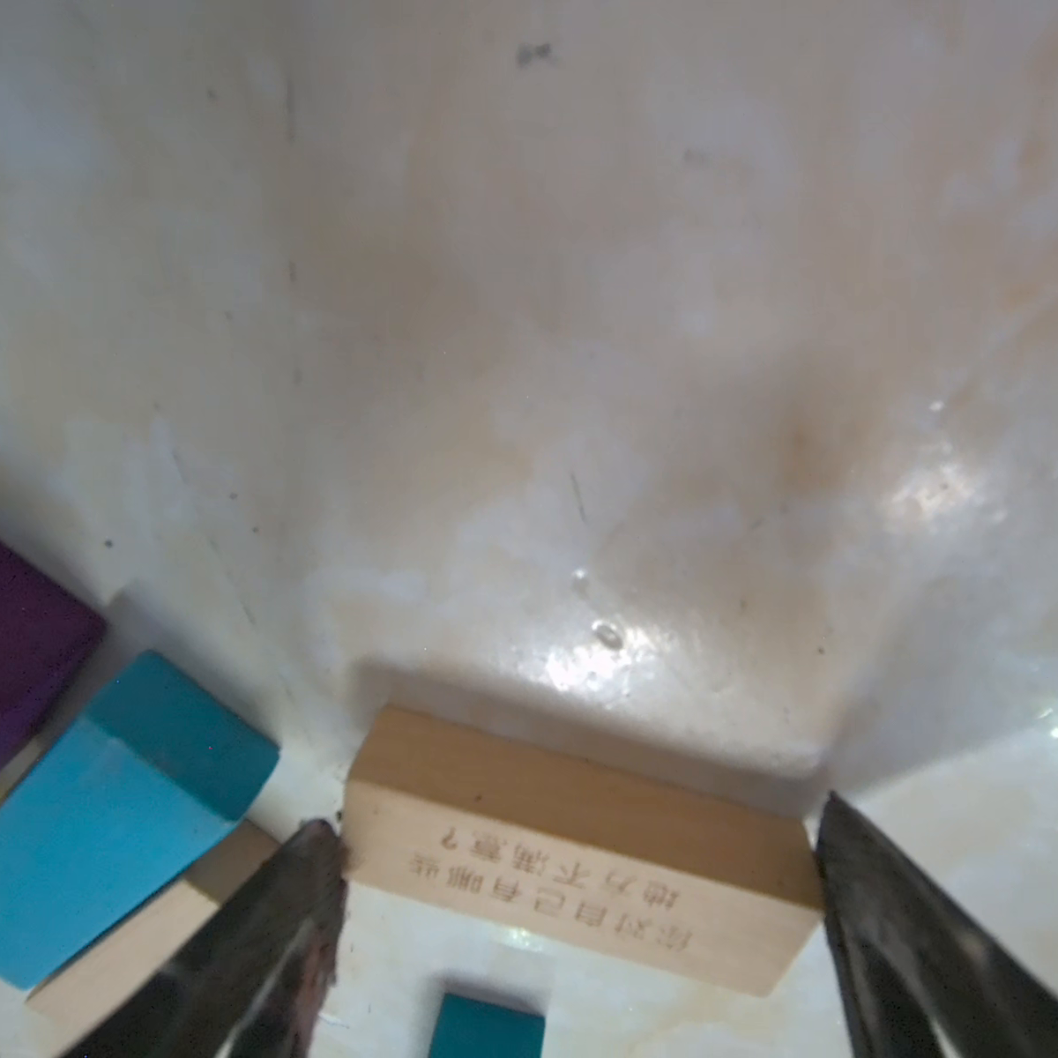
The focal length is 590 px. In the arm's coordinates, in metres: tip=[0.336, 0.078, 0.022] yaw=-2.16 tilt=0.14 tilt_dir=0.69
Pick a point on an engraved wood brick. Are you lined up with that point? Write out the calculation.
Engraved wood brick: at (577, 870)
Going straight down, the gripper lands at: (585, 850)
Error right in the image ≈ -0.001 m
Error up in the image ≈ 0.002 m
Image right, in the arm's axes = (cos(yaw), sin(yaw)) = (cos(-2.16), sin(-2.16)) = (-0.556, -0.831)
Image up, in the arm's axes = (-sin(yaw), cos(yaw)) = (0.831, -0.556)
Move = error right · image right + error up · image up = -0.001 · (-0.556, -0.831) + 0.002 · (0.831, -0.556) = (0.002, 0.000) m
New position = tip + move = (0.336, 0.078) + (0.002, 0.000) = (0.338, 0.078) m
Distance to move = √(0.002² + 0.000²) = 0.002 m
Lined up (within 0.02 m)? 0.002 < 0.02, so yes
